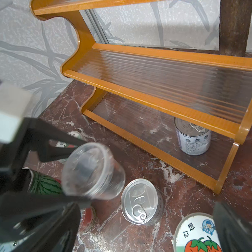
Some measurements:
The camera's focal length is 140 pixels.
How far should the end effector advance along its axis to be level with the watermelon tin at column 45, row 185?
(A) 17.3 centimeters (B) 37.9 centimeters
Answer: A
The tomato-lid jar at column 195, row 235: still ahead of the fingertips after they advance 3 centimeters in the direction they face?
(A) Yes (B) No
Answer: A
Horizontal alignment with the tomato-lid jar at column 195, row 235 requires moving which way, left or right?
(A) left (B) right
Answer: B
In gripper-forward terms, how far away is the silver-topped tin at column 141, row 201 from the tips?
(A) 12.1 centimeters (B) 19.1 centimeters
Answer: A
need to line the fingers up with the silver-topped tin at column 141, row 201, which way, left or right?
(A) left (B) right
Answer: A
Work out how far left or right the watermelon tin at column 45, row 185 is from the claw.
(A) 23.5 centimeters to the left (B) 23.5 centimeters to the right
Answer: A
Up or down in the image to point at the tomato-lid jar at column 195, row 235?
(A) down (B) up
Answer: A
